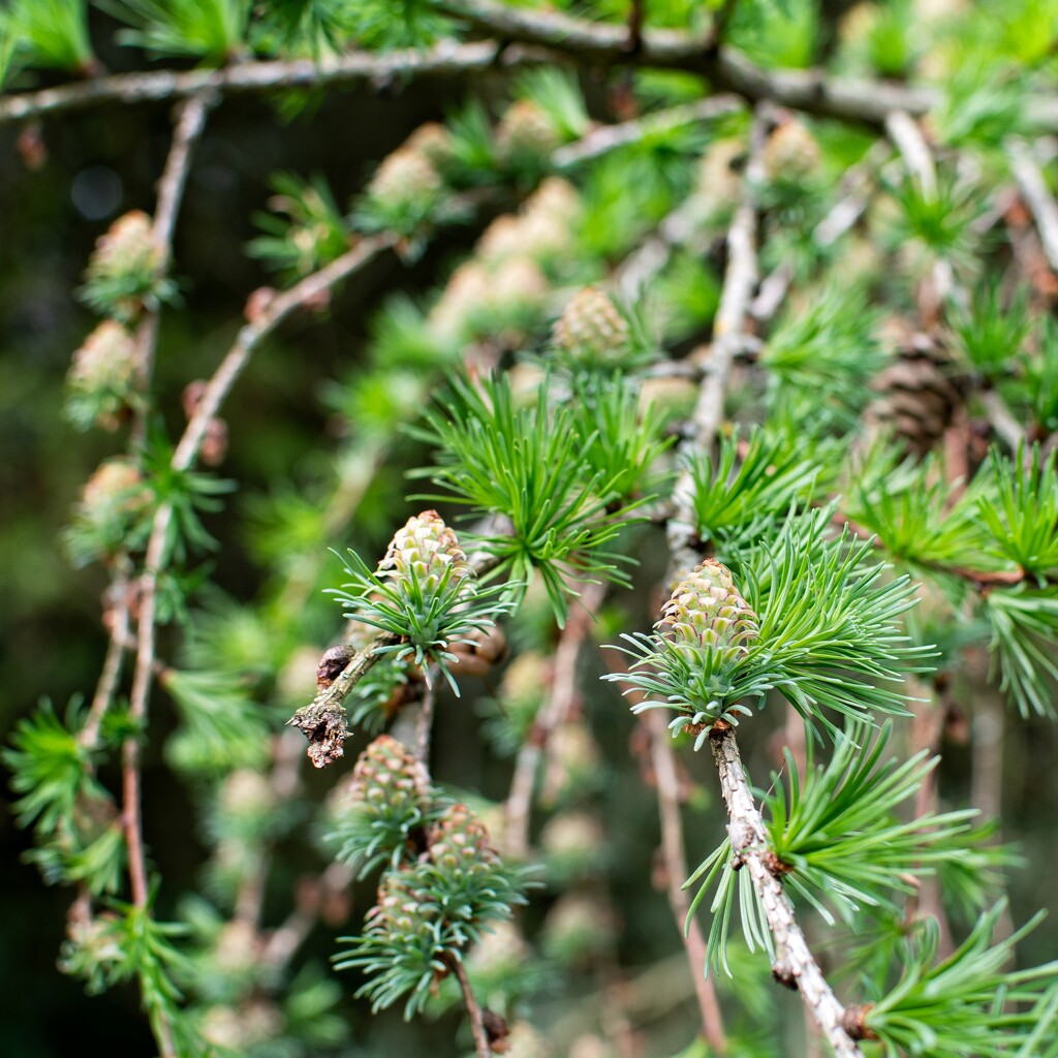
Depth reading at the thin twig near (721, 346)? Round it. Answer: 29 centimeters
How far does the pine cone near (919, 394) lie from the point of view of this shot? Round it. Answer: 32 centimeters
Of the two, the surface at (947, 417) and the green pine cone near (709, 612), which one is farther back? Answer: the surface at (947, 417)
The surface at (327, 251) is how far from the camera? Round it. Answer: 36 centimeters
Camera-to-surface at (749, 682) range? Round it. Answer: 20 centimeters
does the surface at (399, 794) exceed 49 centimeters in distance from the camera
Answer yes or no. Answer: no
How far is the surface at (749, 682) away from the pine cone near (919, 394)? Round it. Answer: 14 centimeters
